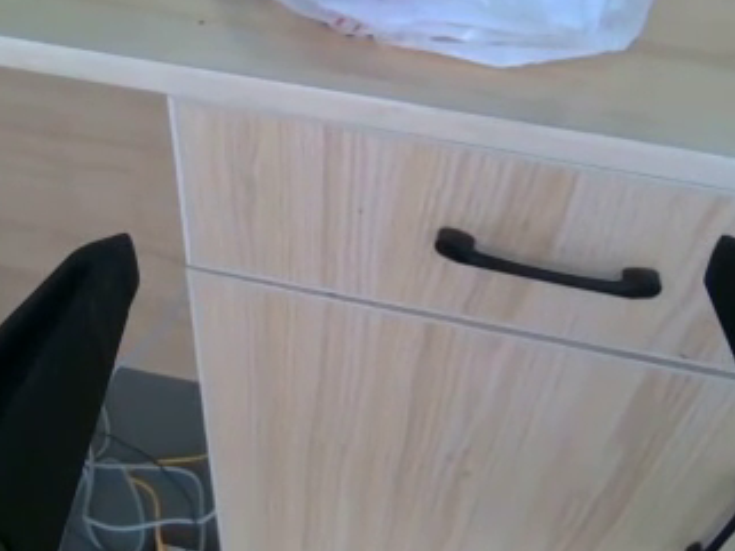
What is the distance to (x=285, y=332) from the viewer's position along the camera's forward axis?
20.71 inches

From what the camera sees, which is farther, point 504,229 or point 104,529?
point 104,529

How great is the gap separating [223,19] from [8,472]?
400 mm

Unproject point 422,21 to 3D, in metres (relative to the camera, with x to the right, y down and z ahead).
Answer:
(0.029, -0.131, 0.390)

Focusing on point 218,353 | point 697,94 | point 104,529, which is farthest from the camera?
point 104,529

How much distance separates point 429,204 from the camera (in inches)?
16.84

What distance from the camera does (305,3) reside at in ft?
1.41

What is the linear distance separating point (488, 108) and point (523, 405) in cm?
22.8

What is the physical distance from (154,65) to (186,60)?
1.7 centimetres

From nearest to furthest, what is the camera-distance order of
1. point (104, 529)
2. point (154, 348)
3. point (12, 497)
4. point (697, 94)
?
point (12, 497) < point (697, 94) < point (104, 529) < point (154, 348)

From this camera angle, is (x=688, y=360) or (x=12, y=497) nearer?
(x=12, y=497)

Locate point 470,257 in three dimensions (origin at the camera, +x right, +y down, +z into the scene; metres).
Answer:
(0.059, -0.010, 0.428)

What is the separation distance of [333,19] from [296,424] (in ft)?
1.03

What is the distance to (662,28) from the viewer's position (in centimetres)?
47.3

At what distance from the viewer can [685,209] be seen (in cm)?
39.6

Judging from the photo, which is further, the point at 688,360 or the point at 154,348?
the point at 154,348

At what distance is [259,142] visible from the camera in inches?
16.68

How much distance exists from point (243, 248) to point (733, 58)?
320mm

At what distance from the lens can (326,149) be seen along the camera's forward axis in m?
0.42

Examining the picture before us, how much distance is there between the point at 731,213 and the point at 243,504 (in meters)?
0.50

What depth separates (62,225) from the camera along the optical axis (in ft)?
3.83

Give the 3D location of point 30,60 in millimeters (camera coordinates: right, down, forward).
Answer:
(-184, -118, 416)

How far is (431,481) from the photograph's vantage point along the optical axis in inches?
24.13
